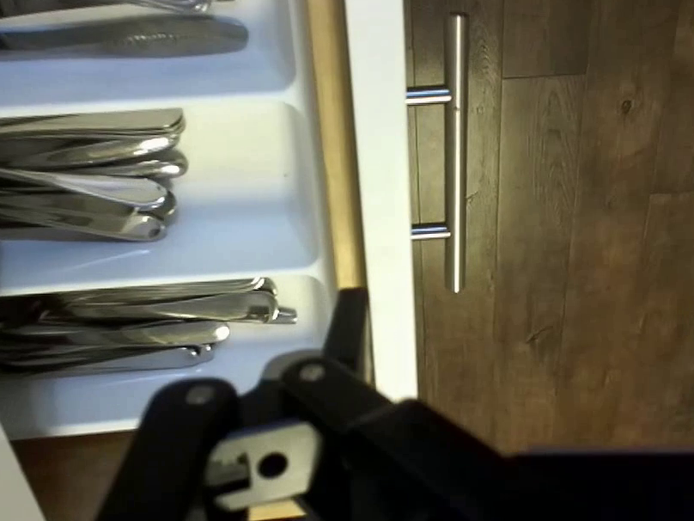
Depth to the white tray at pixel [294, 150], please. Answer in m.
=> 0.344
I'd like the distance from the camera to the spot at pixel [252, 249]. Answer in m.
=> 0.353
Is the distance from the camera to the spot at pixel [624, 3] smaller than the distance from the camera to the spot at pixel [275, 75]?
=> No
